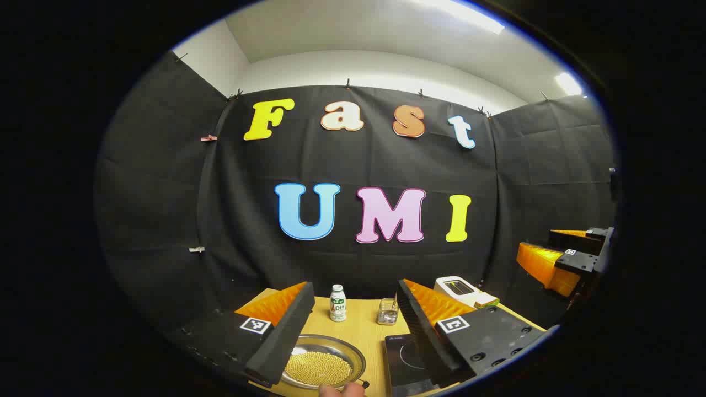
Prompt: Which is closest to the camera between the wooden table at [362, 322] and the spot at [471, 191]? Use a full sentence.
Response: Between the wooden table at [362, 322] and the spot at [471, 191], the one that comes first in depth is the wooden table at [362, 322].

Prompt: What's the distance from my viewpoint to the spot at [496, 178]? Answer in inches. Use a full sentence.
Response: Relative to the camera, the spot at [496, 178] sits at a depth of 34.3 inches.

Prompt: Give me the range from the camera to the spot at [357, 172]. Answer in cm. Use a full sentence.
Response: From the lens, the spot at [357, 172] is about 85.0 centimeters away.

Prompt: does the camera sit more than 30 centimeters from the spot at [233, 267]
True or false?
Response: True.

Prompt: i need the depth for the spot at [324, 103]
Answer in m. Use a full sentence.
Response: Along the camera's viewing axis, the spot at [324, 103] is 0.866 meters out.

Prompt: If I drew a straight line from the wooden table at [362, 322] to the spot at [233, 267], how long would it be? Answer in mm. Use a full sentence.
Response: Taking depth into account, the wooden table at [362, 322] and the spot at [233, 267] are 763 millimeters apart.

